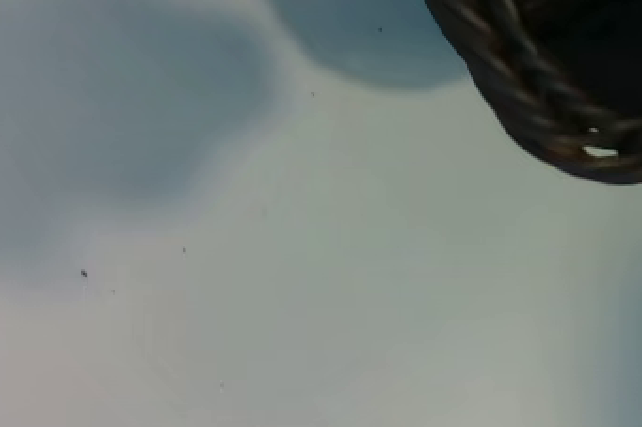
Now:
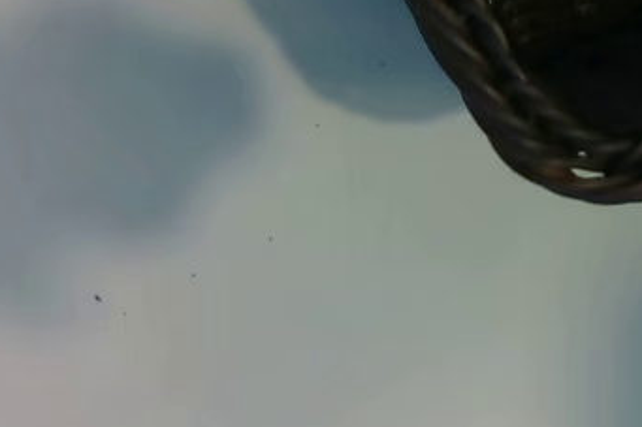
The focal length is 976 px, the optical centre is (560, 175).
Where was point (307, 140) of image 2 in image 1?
[303, 110]
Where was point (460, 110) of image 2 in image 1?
[465, 81]
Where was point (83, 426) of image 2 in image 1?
[72, 406]
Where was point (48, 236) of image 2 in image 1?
[32, 209]
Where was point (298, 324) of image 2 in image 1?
[294, 301]
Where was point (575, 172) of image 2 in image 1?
[586, 150]
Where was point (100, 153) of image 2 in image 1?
[86, 123]
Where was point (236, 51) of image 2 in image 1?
[228, 16]
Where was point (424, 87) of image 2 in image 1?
[425, 55]
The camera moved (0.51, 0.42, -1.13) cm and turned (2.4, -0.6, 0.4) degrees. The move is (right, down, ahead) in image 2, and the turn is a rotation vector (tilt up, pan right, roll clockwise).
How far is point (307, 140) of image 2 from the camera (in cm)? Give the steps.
In image 1: (303, 110)
Lens distortion: small
Corrected for the turn = (303, 110) rotated by (-2.4, 0.6, -0.4) degrees = (314, 153)
Parallax in y = 153 − 140 = 13 px
Pixels from centre = 153 − 175 = -22 px
Depth = (focal length × move down − pixels from centre × move ahead) / parallax = (976 × 0.42 − (-22) × (-1.13)) / 13 = (409.92 − 24.86) / 13 = 385.06 / 13 = 29.6 cm
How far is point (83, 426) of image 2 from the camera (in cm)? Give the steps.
In image 1: (72, 406)
Lens distortion: small
Corrected for the turn = (72, 406) rotated by (-2.4, 0.6, -0.4) degrees = (81, 452)
Parallax in y = 452 − 426 = 26 px
Pixels from centre = 452 − 175 = 277 px
Depth = (focal length × move down − pixels from centre × move ahead) / parallax = (976 × 0.42 − 277 × (-1.13)) / 26 = (409.92 − (-313.01)) / 26 = 722.93 / 26 = 27.8 cm
